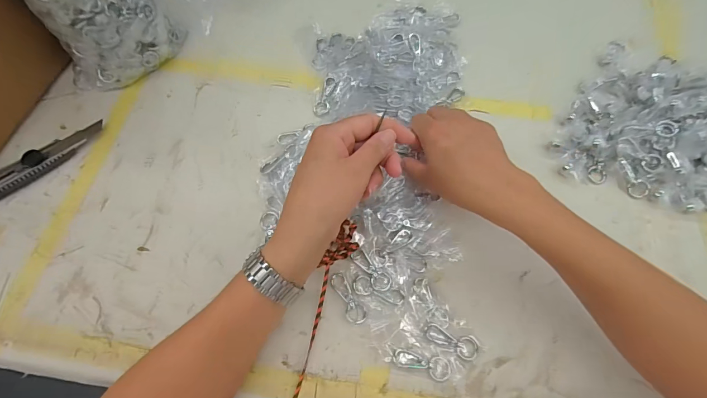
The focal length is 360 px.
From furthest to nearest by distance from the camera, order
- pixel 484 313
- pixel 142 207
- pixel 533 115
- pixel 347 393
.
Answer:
1. pixel 533 115
2. pixel 142 207
3. pixel 484 313
4. pixel 347 393

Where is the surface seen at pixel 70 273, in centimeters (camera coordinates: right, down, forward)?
(-31.0, 8.1, 39.1)

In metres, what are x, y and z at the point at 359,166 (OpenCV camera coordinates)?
(0.005, -0.029, 0.318)

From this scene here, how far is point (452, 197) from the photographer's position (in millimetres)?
361

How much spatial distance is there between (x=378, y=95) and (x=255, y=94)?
0.175m

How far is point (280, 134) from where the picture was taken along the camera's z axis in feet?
1.523

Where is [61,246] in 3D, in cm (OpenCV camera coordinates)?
(-33.2, 5.4, 40.5)

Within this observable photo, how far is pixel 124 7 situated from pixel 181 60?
108 millimetres

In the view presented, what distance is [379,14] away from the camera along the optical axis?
0.563 m

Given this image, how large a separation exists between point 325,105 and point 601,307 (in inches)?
15.01

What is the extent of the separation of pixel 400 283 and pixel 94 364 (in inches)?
12.43

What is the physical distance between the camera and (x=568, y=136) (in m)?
0.469

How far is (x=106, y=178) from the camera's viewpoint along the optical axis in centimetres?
44.4

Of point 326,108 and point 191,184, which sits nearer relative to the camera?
point 191,184

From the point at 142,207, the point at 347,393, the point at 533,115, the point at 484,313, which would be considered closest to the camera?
the point at 347,393

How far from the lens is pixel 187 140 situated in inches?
18.44

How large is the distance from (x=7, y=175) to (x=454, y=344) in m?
0.550

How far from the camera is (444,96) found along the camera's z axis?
494 mm

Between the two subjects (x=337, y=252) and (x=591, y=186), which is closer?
(x=337, y=252)

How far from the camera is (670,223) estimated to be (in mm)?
417

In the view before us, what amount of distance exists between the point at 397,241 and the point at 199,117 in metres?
0.316

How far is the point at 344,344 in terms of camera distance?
0.366 m

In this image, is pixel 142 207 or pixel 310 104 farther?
pixel 310 104
